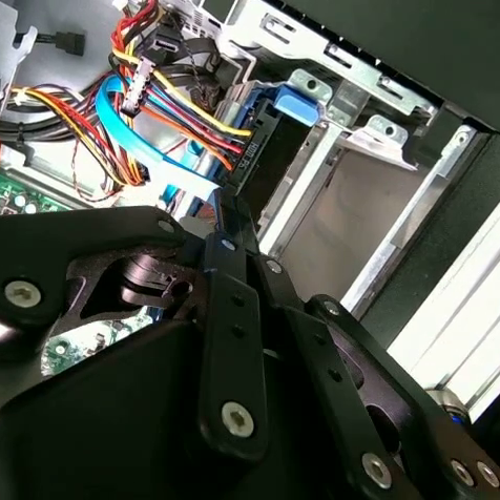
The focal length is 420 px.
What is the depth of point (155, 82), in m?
0.154
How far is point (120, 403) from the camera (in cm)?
6.7
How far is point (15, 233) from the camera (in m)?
0.083
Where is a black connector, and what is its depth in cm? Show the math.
Position in the image: (70, 42)
Edge pixels: (55, 41), (84, 45)
Size in pixels = sqrt((84 - 55)**2 + (45 - 41)**2) = 29 px
Real size ~ 2.0 cm
Distance from the camera = focal length * real size / size in pixels = 420 * 2.0 / 29 = 29.0 cm
